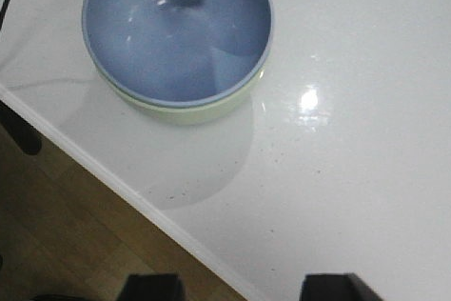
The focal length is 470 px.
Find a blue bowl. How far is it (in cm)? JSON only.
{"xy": [170, 51], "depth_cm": 39.0}
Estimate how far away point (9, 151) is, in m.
1.24
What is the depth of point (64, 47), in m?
0.42
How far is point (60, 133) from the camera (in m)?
0.39
